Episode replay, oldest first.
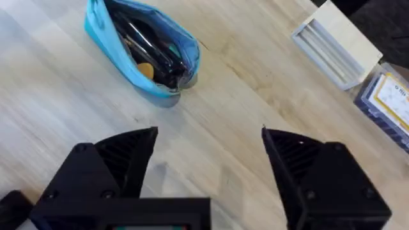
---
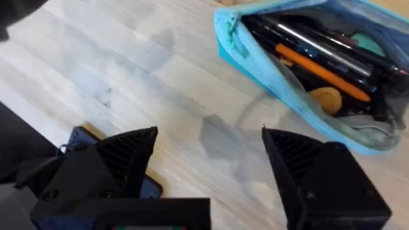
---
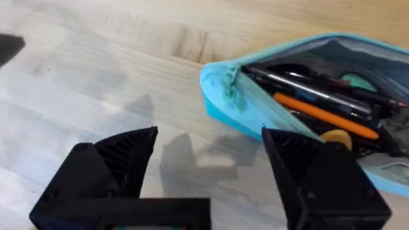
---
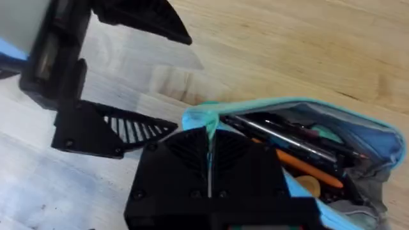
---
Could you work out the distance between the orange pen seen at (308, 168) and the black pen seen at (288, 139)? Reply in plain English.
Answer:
Best guess: 4 cm.
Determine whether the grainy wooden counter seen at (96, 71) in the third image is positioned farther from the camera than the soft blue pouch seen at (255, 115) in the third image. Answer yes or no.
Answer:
yes
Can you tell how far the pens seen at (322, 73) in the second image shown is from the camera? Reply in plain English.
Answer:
Maybe 25 cm.
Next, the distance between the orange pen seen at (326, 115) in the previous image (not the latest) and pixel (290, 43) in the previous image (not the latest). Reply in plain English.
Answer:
They're about 9 cm apart.
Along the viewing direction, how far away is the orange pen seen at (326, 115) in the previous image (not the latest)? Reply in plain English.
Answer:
About 24 cm.
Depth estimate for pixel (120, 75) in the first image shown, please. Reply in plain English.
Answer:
It's 44 cm away.
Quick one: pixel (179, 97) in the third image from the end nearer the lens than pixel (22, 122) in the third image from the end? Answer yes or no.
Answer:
yes
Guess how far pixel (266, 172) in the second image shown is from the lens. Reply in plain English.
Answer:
About 32 cm.
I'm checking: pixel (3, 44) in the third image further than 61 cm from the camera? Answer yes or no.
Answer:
no
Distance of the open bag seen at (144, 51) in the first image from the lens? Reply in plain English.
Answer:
Depth: 42 cm.
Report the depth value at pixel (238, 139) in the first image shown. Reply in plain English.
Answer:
46 cm or so.
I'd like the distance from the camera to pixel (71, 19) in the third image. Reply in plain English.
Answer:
36 cm.
